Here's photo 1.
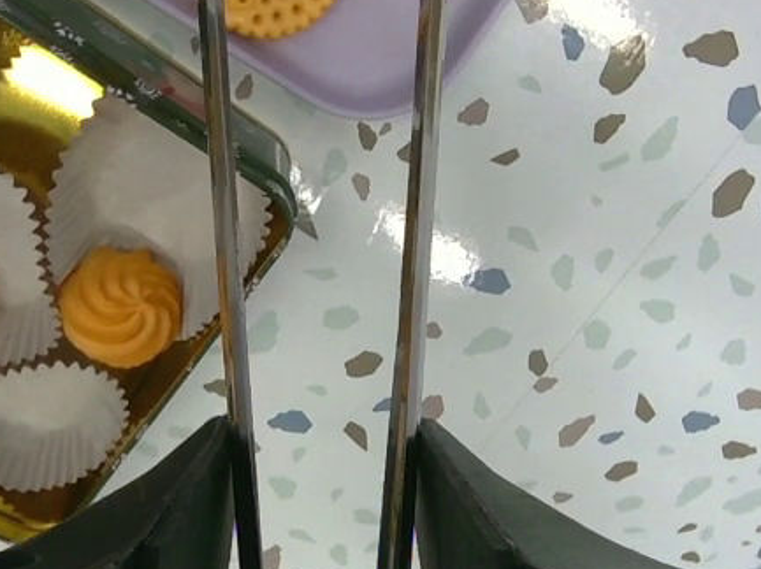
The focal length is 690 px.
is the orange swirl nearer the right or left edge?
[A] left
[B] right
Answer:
A
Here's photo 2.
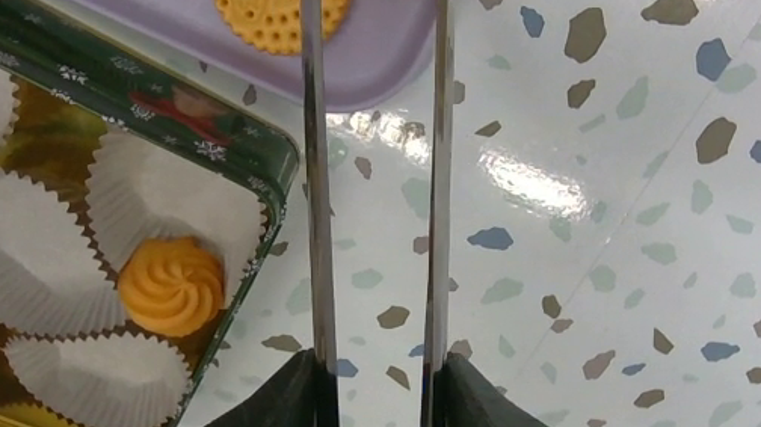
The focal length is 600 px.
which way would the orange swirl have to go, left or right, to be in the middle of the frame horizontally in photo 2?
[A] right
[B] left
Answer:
A
